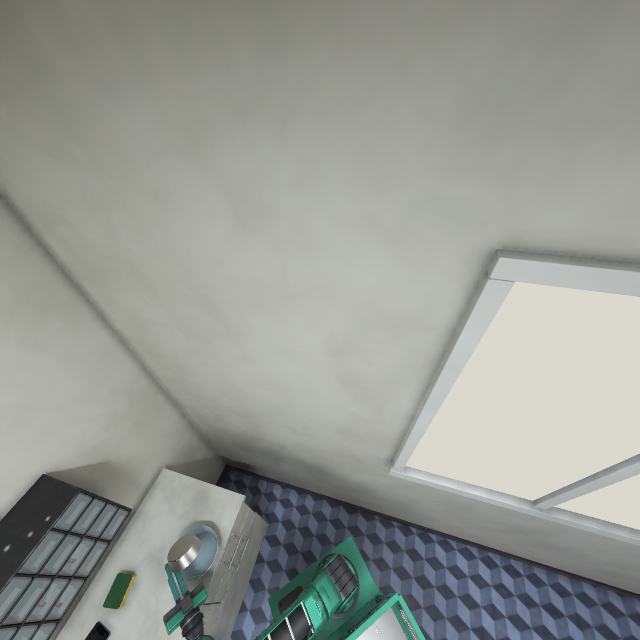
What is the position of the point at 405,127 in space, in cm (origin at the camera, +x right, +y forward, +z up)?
(11.5, 35.6, 25.8)

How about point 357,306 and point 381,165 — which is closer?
point 381,165

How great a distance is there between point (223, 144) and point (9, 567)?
1.160 meters

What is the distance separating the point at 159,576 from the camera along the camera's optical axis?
3.537 feet

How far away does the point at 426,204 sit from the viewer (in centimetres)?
41.4

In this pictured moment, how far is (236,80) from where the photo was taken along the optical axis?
371mm

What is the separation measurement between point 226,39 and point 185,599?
57.54 inches

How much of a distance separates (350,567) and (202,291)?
3.797ft

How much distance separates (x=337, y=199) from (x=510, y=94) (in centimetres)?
24.3

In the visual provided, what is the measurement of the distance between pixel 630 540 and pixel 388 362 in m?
1.170

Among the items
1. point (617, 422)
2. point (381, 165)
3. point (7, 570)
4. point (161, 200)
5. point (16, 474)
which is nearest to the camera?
point (381, 165)

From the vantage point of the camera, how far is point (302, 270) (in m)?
0.568

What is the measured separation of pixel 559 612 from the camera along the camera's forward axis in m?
1.521

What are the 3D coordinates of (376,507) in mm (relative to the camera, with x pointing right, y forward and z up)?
(371, 1747, -1231)

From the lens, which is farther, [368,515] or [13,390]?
[368,515]

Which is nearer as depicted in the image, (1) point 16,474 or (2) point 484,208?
(2) point 484,208

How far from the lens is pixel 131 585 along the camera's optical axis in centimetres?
105.7

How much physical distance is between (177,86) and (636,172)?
62.6cm

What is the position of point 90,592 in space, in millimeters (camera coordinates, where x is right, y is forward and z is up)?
(-906, 1051, -1076)

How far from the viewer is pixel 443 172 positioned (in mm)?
380

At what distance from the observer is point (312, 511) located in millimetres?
1894

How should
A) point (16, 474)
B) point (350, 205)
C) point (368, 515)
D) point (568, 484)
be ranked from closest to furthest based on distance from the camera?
1. point (350, 205)
2. point (16, 474)
3. point (568, 484)
4. point (368, 515)

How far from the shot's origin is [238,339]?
0.817 metres
